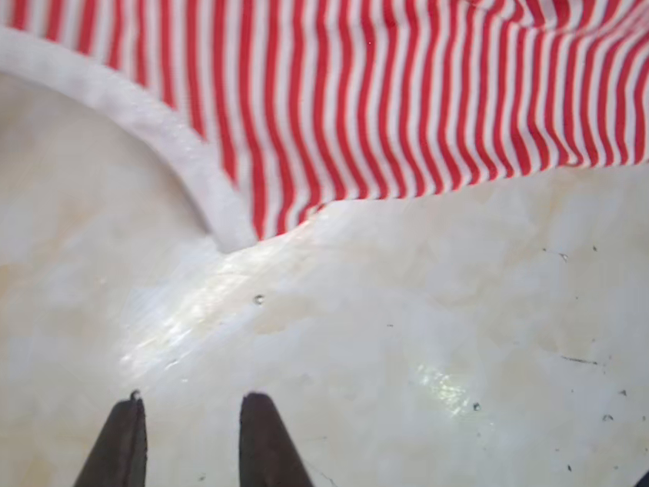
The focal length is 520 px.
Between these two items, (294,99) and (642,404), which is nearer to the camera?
(294,99)

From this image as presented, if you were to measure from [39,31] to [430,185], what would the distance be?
15.7cm

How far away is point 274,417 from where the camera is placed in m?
0.092

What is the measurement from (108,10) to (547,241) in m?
0.215

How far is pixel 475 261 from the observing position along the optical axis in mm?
249

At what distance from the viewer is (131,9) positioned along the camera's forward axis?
0.142 m

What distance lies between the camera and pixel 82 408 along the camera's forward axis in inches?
6.73

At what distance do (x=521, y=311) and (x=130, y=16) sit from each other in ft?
0.695

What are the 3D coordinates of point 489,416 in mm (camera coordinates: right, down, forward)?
(69, 69, 279)

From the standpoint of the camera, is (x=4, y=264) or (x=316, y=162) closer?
(x=4, y=264)

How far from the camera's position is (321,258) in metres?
0.207

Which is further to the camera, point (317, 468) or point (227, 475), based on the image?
point (317, 468)

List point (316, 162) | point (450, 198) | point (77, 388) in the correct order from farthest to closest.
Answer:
point (450, 198) → point (316, 162) → point (77, 388)

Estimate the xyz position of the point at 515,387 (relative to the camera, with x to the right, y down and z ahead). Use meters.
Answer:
(0.081, 0.058, 0.284)

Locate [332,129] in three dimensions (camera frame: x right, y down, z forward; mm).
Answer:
(2, -39, 192)

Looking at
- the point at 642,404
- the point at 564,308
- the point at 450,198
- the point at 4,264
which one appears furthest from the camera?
the point at 642,404

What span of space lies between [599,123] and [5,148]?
24.9cm

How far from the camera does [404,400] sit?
24.8 cm

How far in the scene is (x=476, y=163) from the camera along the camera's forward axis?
0.233 meters

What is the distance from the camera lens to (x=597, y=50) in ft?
0.817

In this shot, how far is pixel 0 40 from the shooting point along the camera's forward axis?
0.409 ft

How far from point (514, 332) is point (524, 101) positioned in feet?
0.323

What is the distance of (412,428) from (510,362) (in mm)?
56
